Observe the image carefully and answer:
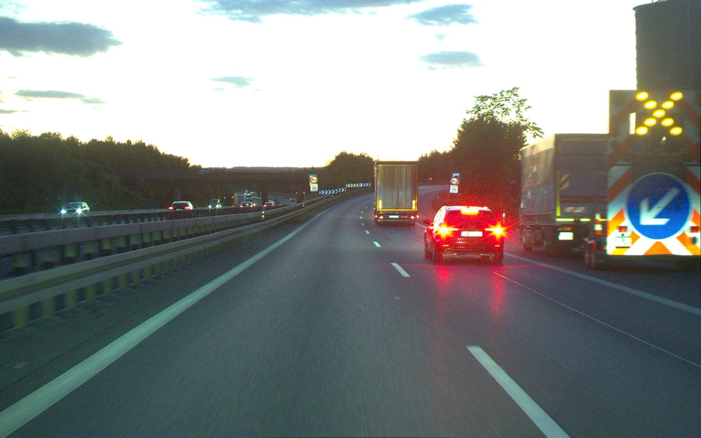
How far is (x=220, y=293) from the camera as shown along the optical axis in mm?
20345

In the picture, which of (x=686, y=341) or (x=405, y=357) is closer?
(x=405, y=357)

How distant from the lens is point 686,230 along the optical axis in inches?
1071

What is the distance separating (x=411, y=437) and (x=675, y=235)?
66.5ft

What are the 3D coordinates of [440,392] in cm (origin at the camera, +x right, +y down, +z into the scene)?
(75, 142, 1007)

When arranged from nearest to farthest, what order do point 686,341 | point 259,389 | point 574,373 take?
1. point 259,389
2. point 574,373
3. point 686,341

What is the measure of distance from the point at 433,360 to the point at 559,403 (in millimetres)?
2753

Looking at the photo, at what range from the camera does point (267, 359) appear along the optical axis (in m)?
12.1

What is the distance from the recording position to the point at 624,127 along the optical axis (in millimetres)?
27330

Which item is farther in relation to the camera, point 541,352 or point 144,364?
point 541,352

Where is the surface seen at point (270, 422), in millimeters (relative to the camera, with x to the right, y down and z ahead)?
(-537, 1431, 8685)

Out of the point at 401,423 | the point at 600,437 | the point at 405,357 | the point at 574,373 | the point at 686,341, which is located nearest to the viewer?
the point at 600,437

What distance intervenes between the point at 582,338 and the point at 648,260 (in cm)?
1587

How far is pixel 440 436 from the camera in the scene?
8.22m

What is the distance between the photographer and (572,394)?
10.1 m

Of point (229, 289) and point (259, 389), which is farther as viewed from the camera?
point (229, 289)

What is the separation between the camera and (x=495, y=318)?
53.6 feet

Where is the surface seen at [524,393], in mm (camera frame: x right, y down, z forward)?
(1415, 1430, 10071)

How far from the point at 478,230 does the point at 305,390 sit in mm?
19933

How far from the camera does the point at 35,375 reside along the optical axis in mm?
10980

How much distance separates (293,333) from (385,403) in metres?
4.85

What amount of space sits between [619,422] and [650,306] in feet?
32.4

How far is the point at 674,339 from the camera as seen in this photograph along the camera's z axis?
46.0 feet
